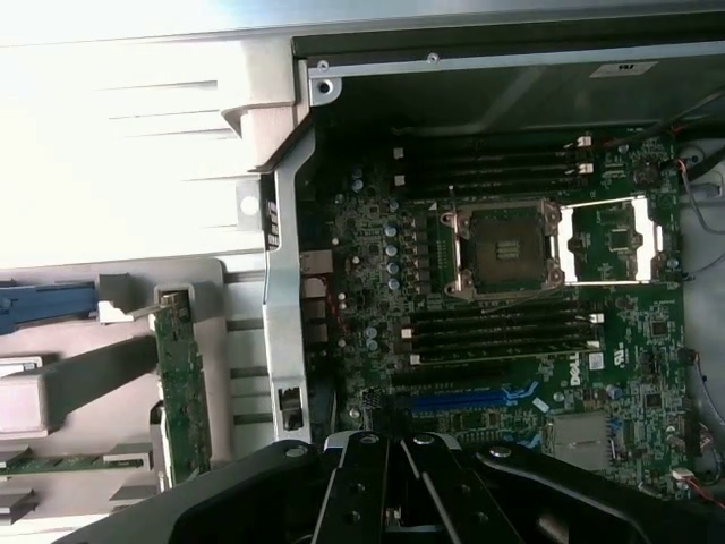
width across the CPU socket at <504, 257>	0.081 meters.
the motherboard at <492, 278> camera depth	0.351 meters.
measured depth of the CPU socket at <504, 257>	0.351 meters.
